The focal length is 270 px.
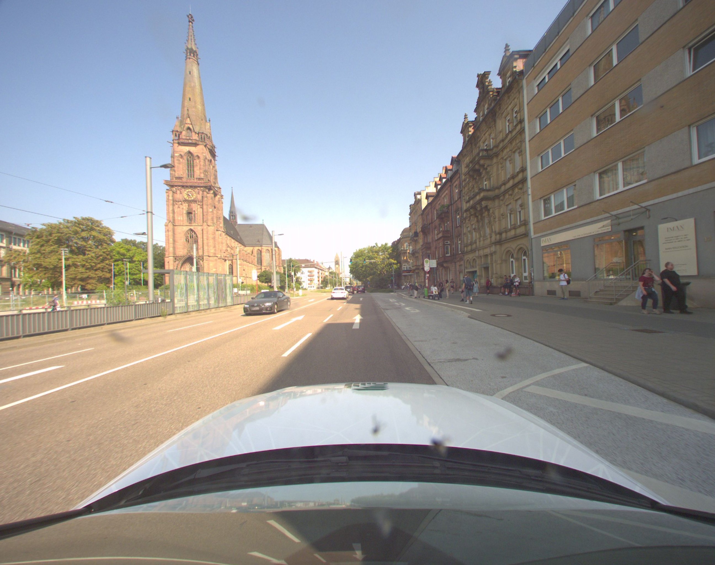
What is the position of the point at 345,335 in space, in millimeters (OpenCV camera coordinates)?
(-531, 1688, 8384)

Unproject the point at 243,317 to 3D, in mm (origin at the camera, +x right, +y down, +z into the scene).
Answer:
(-6714, 2029, 15041)

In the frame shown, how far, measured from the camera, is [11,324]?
863 centimetres

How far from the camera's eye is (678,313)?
30.4 feet

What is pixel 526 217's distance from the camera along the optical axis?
21077 millimetres

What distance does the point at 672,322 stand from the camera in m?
7.82

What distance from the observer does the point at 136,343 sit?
26.1ft

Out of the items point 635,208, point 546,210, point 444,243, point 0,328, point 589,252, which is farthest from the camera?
point 444,243

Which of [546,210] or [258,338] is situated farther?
[546,210]

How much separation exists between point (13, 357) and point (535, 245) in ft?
85.5

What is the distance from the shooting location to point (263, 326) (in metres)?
10.4

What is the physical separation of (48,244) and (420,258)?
257 ft

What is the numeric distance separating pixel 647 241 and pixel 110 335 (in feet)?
76.6

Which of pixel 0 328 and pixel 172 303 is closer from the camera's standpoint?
pixel 0 328

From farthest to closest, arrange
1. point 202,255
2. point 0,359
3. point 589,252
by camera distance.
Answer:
point 202,255 → point 589,252 → point 0,359

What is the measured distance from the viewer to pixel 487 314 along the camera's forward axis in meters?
10.7

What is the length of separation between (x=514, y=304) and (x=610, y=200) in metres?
7.03

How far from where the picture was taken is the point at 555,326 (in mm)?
7798

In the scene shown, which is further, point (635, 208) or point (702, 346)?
point (635, 208)

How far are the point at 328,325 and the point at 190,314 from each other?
11.9 m

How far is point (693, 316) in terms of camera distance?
28.0 feet

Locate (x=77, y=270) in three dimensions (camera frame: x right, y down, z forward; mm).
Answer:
(-58128, -2065, 54474)

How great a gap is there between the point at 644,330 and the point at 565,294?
10.3 m
